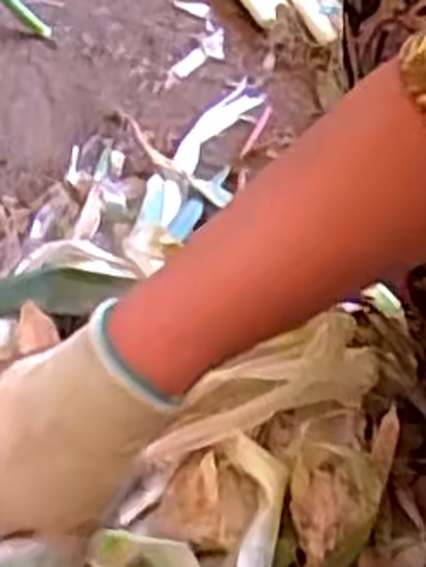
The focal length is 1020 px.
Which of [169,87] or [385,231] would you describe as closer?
[385,231]

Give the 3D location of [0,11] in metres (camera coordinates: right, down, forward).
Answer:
(-0.230, -0.296, 1.101)

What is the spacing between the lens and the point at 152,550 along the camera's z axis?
0.58 meters

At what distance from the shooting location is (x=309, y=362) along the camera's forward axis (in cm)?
64.7

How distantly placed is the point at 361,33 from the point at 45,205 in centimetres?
43.9

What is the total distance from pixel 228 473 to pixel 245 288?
0.754 ft

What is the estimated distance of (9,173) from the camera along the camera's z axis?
1002 mm

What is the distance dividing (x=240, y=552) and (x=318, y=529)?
4.7 centimetres

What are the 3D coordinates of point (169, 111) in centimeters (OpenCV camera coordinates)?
(-4.3, -17.4, 102.1)

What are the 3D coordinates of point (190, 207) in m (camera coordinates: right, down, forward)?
(-0.020, -0.069, 0.926)

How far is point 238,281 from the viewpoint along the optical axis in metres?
0.42

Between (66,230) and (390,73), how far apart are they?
0.55 meters

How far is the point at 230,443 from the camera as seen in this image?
62.5cm

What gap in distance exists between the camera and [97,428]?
41.7cm

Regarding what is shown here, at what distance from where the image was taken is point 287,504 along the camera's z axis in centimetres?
59.7

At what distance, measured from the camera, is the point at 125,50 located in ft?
3.51

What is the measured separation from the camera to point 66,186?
921mm

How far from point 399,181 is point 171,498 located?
28.6 cm
